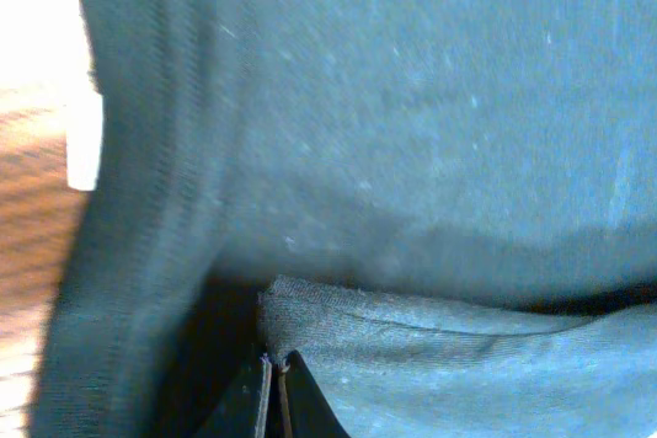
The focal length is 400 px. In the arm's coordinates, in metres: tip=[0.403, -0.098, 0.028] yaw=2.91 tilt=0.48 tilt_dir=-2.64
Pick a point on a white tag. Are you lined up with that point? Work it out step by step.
White tag: at (85, 103)
Going straight down, the gripper lands at: (228, 305)
Error right in the image ≈ -0.041 m
Error up in the image ≈ 0.063 m
Image right, in the arm's axes = (cos(yaw), sin(yaw)) = (cos(2.91), sin(2.91)) = (-0.973, 0.230)
Image up, in the arm's axes = (-sin(yaw), cos(yaw)) = (-0.230, -0.973)
Move = error right · image right + error up · image up = -0.041 · (-0.973, 0.230) + 0.063 · (-0.230, -0.973) = (0.025, -0.071) m
Target = tip + move = (0.403, -0.098) + (0.025, -0.071) = (0.428, -0.169) m
Distance to move = √(0.025² + (-0.071)²) = 0.075 m
Lined up (within 0.02 m)? 0.075 ≥ 0.02, so no
